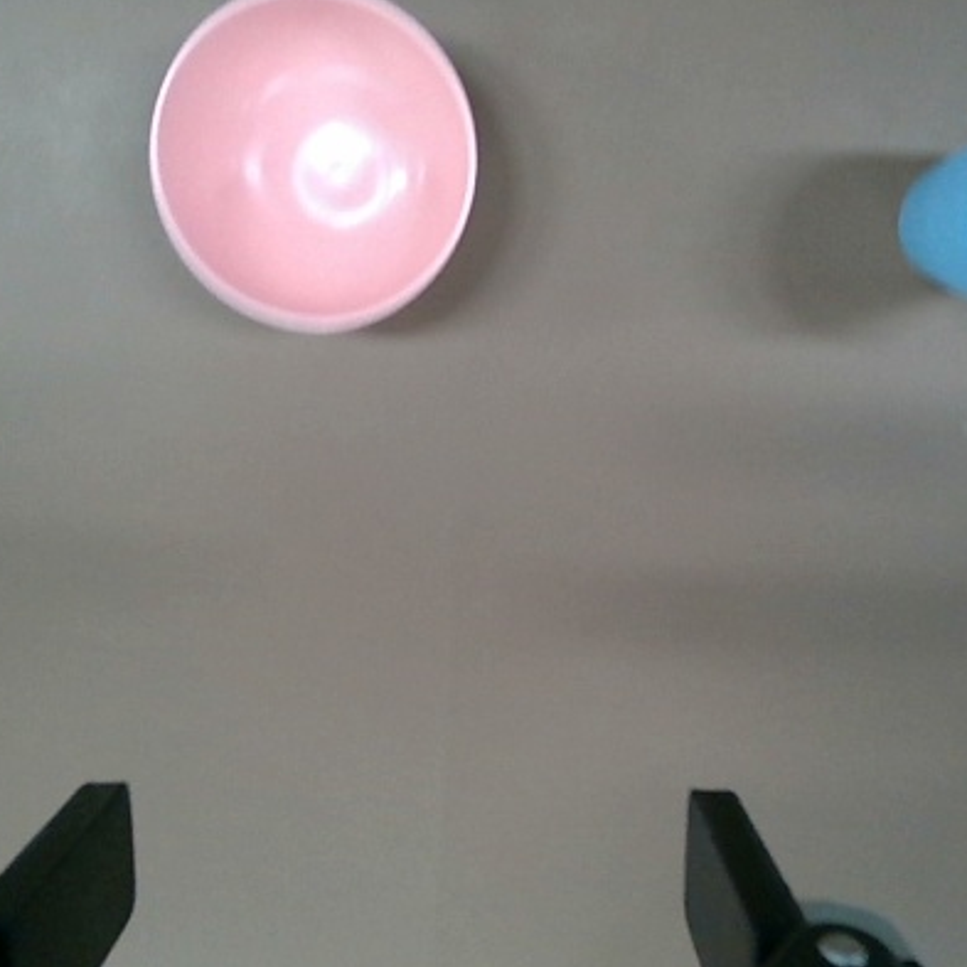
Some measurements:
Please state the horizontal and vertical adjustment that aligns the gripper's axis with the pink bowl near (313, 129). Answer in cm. You'd move 6.1cm to the left and 17.8cm up.
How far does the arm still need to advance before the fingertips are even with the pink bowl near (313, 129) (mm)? Estimated 282mm.
